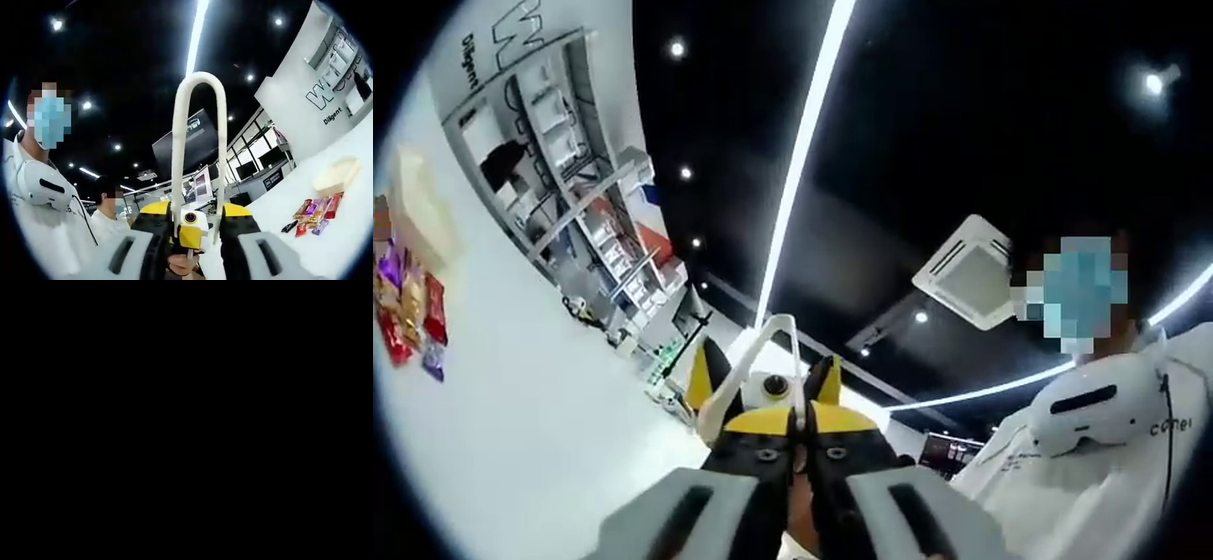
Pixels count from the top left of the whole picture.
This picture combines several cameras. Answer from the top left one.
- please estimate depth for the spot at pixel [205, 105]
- about 313 cm
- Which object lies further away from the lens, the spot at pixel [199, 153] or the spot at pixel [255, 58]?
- the spot at pixel [255, 58]
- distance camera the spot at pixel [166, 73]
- about 200 cm
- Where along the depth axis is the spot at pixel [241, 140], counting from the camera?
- about 453 cm
